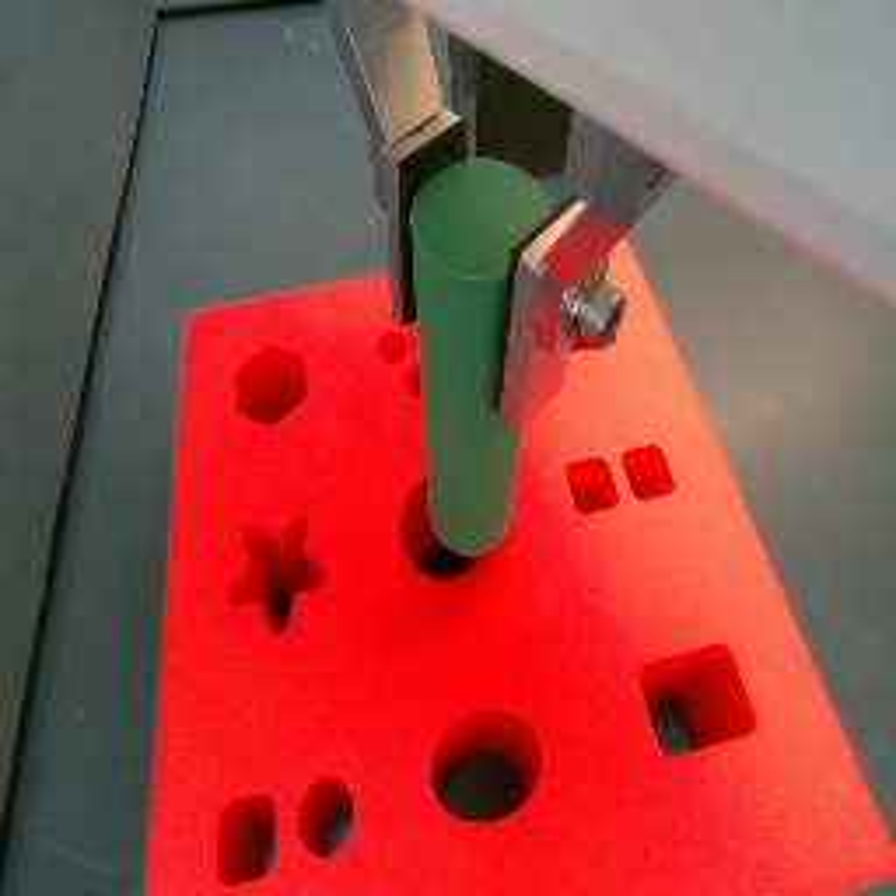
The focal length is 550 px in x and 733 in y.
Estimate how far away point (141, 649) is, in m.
0.248
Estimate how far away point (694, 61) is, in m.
0.062
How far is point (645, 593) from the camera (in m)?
0.205
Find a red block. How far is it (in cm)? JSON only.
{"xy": [638, 687], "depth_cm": 19.0}
